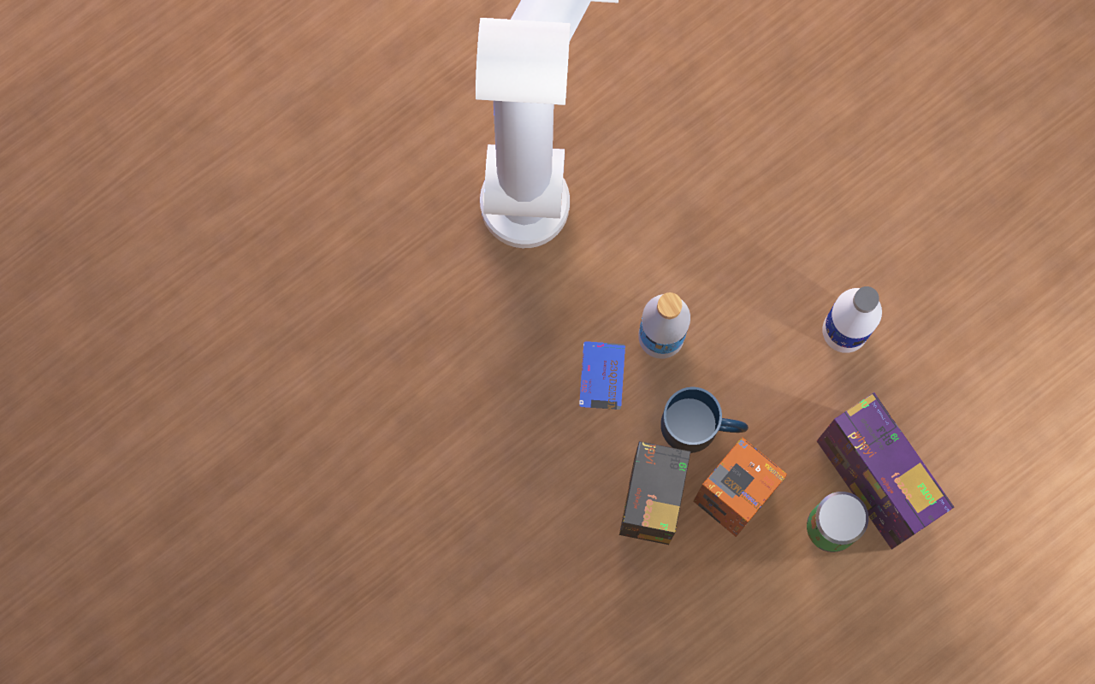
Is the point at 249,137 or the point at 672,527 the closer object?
the point at 672,527

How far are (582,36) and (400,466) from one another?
2.029ft

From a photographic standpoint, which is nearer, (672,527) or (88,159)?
(672,527)

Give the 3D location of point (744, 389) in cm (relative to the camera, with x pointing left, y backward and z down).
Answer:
(-25.5, -348.5, 6.1)

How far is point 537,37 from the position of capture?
9.385 feet

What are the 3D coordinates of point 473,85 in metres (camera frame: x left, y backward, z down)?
(0.098, -3.550, -0.339)

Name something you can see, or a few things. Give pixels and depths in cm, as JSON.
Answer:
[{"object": "can", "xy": [837, 521], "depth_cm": 333.6}, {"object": "mug", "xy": [695, 420], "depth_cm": 347.5}]

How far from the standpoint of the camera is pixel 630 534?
342.2 centimetres

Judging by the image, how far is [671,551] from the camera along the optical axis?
11.323 feet

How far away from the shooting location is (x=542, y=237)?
348.2cm

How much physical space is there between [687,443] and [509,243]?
14.11 inches

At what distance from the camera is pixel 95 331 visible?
349.5 cm

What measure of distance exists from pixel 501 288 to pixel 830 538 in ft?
1.78

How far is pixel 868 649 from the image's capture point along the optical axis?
3.43 m

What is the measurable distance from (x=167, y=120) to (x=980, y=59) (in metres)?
1.07

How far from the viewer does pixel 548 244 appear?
3516mm

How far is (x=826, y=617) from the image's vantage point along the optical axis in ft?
11.28
